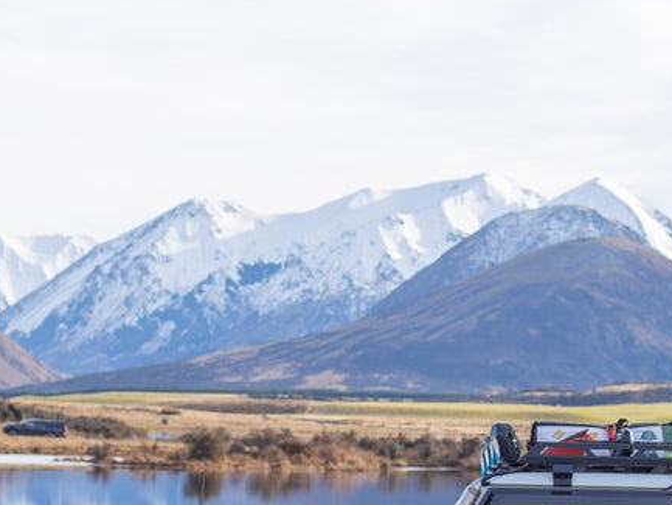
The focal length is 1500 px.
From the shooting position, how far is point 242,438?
2570 inches

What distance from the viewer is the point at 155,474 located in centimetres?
5178

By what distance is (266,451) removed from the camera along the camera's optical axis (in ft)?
198

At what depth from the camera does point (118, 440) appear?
68.8 metres

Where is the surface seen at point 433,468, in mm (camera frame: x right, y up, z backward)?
(3800, -8388, -57505)

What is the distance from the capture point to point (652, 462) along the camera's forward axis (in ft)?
31.0

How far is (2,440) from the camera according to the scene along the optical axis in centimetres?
6765

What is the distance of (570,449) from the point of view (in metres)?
9.45

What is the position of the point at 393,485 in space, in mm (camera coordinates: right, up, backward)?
(1886, -7644, -48583)

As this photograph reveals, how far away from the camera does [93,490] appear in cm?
4387

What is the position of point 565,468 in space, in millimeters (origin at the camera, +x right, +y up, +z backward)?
(1458, -1370, -9362)

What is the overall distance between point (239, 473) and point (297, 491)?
8.54 metres

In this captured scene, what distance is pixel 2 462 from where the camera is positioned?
181 feet
